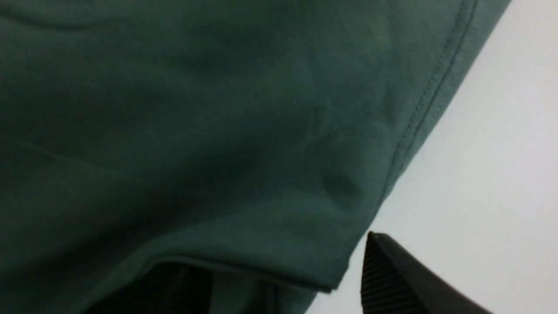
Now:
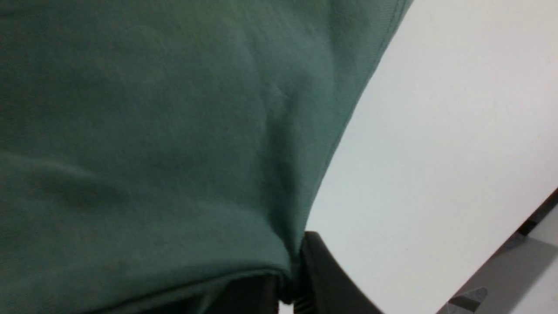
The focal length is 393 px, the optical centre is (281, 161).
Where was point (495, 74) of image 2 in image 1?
out of view
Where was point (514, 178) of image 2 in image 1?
out of view
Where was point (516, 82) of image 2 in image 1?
out of view
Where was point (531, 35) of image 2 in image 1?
out of view
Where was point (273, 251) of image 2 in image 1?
on the gripper
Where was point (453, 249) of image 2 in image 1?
out of view
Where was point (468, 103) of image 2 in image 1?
out of view
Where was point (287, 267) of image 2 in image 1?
on the gripper
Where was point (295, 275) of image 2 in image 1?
on the gripper
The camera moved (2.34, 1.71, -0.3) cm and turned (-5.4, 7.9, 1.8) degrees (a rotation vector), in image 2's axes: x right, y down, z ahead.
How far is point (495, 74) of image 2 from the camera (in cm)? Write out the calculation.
Match in image 1: out of view, so can't triangulate
Depth by eye ≈ 19.1 cm
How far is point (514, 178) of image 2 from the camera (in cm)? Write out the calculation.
Match in image 1: out of view, so can't triangulate
Depth by eye ≈ 20.9 cm
